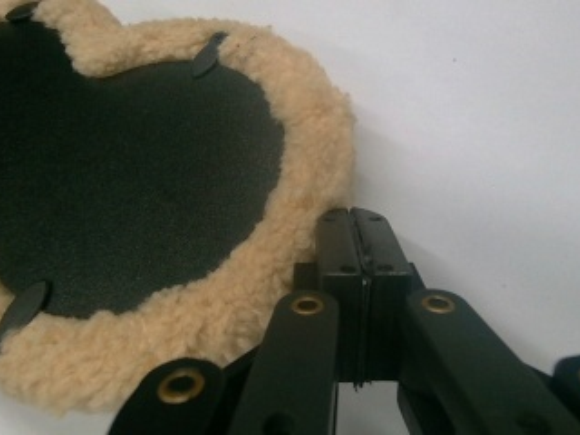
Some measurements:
nearer of the surface at (154, 136) and the surface at (533, 285): the surface at (533, 285)
lens-to-surface at (472, 80) distance: 14.8 cm
3D distance between the surface at (472, 80) and the surface at (533, 285): 8.3 cm
depth at the surface at (33, 287): 10.1 cm
lens-to-surface at (408, 57) distance: 16.0 cm
the surface at (205, 194) distance from viewpoint: 11.0 cm
camera-to-surface at (504, 60) distance: 15.1 cm
true distance the surface at (154, 136) to the surface at (504, 60): 13.5 cm
